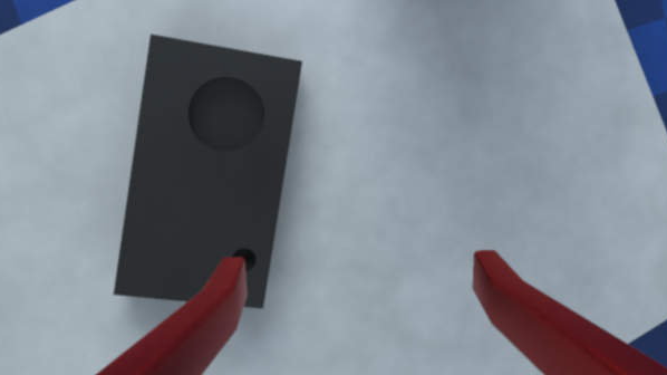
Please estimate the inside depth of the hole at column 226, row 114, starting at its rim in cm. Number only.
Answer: 0.8
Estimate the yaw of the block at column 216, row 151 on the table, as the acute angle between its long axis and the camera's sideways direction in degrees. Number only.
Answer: 81
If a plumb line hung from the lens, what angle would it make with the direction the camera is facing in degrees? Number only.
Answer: 14
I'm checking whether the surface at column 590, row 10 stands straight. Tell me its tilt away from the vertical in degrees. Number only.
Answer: 90
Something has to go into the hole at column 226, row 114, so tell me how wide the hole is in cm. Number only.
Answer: 3.9
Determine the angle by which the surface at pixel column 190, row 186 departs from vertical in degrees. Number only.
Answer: 90
